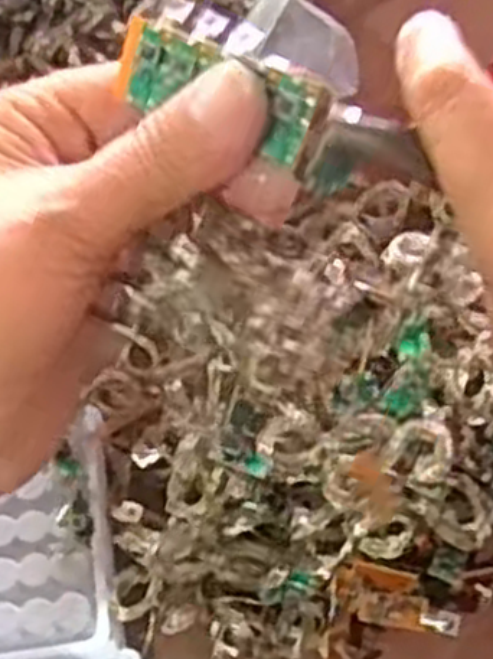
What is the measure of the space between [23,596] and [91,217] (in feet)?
0.530

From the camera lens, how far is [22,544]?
15.08 inches

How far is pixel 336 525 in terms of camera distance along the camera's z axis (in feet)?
1.196

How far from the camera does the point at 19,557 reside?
14.97 inches

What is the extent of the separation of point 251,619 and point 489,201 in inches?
7.28

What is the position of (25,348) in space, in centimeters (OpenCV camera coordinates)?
(-5.3, 0.5, 26.9)

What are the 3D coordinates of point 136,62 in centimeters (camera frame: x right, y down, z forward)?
(-2.8, -6.7, 28.9)

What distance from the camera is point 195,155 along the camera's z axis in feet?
0.898

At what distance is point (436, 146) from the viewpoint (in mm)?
266

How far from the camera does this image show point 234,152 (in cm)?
27.4

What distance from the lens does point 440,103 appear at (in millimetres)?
267

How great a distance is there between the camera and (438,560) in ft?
1.237

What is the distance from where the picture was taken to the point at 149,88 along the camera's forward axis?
0.948ft

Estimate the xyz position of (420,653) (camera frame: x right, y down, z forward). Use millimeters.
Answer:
(61, 113, 378)
